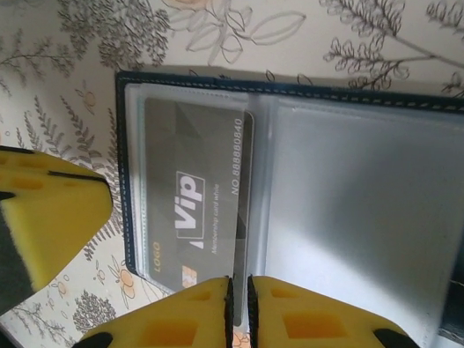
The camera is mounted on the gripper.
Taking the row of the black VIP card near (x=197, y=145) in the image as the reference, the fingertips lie below it.
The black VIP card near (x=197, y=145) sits 59 mm from the gripper's fingertips.
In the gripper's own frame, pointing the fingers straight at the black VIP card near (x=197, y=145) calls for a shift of 16 mm to the left and 21 mm up.
